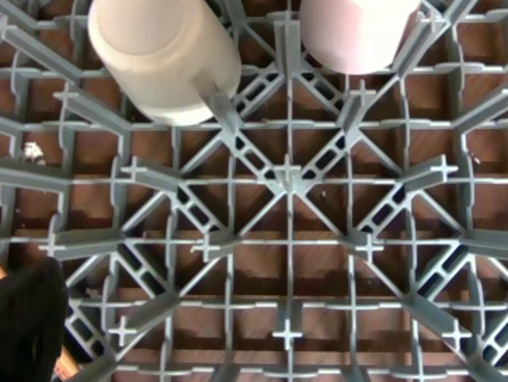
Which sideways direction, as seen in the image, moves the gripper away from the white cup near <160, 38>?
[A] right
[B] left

A

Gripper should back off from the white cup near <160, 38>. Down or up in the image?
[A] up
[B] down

B

